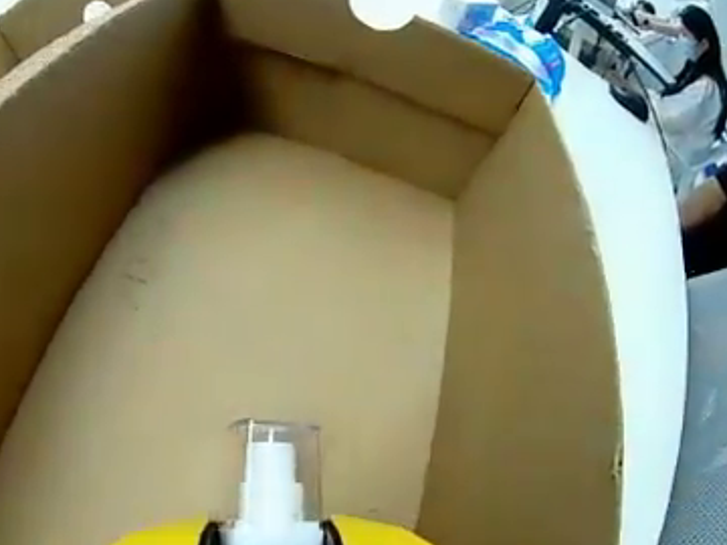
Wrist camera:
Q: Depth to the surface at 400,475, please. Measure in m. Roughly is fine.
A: 0.14 meters
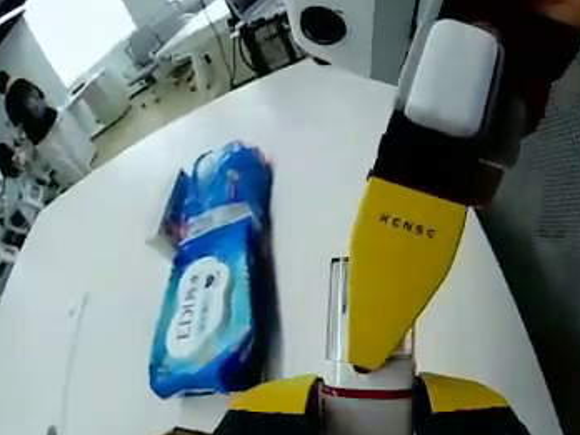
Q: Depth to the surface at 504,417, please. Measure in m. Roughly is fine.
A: 0.07 meters
